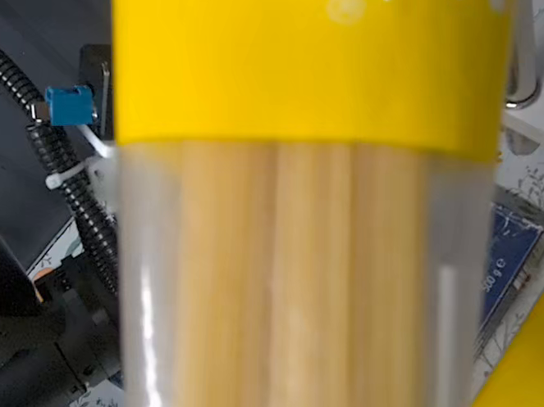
1. does the point at [274, 106] sit further than 100 mm away from the lens
a) No
b) Yes
a
2. In this picture, how far from the camera is the point at [130, 11]?
a) 31 mm
b) 65 mm
b
3. What is the distance between the camera and the point at [53, 109]?
a) 222 mm
b) 518 mm
c) 146 mm
d) 339 mm
a
4. Which object has the greater depth, the point at [343, 95] or the point at [61, 334]?
a) the point at [343, 95]
b) the point at [61, 334]
b
5. Under 140 mm from the camera, the point at [52, 121]?
a) Yes
b) No
b
